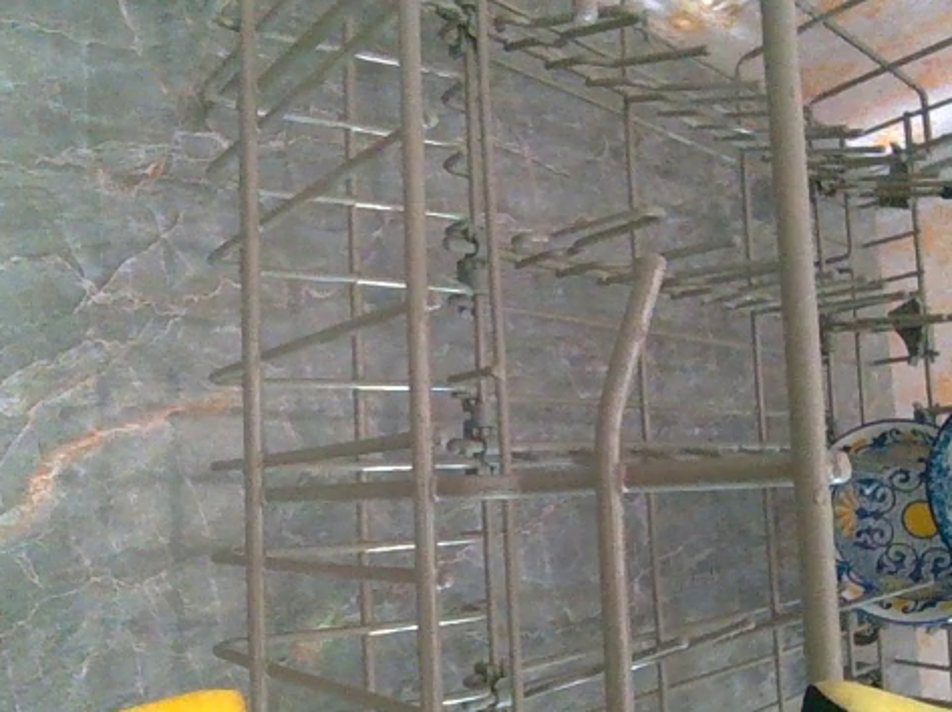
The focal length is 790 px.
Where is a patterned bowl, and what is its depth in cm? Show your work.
Position in the image: (890, 550)
Endpoints: (859, 427), (925, 623)
Size in pixels = √((925 − 859)² + (623 − 427)²) = 207 px
Actual size ≈ 12.2 cm
Distance from the camera = focal length × actual size / size in pixels = 790 × 12.2 / 207 = 46.6 cm
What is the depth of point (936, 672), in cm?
70.1
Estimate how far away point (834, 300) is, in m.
0.61
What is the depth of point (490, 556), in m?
0.37
